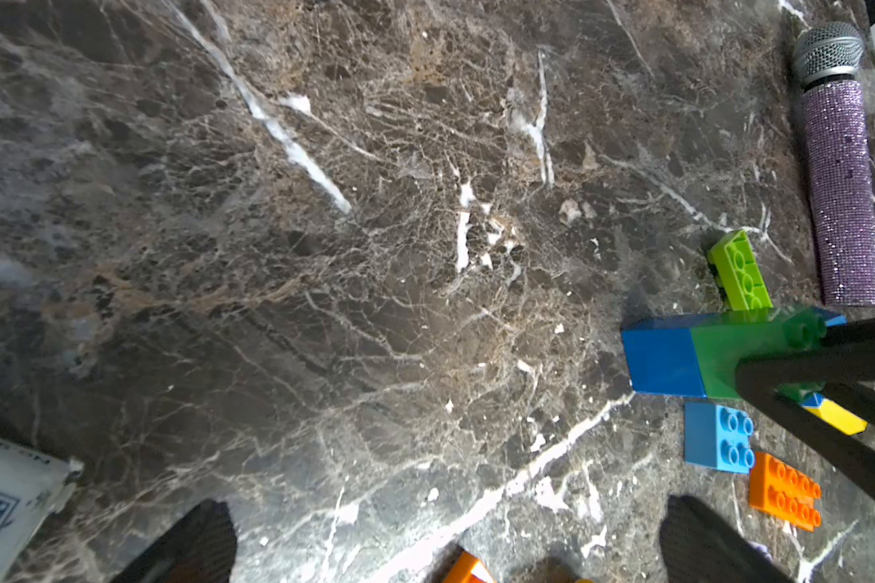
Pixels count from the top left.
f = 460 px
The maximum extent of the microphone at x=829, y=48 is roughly 23 centimeters.
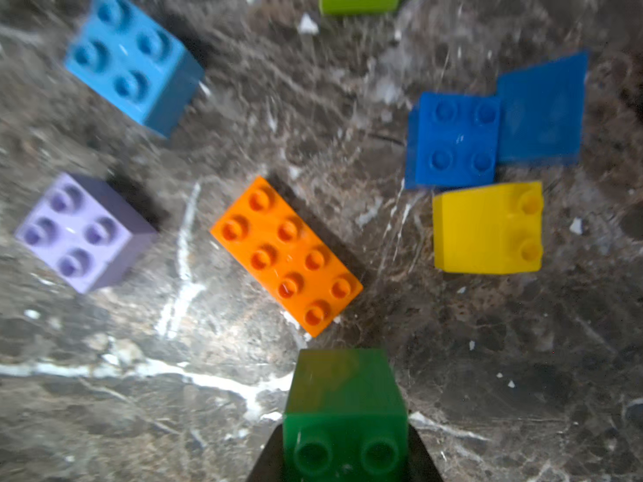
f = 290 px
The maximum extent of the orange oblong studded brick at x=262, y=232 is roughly 6 centimeters.
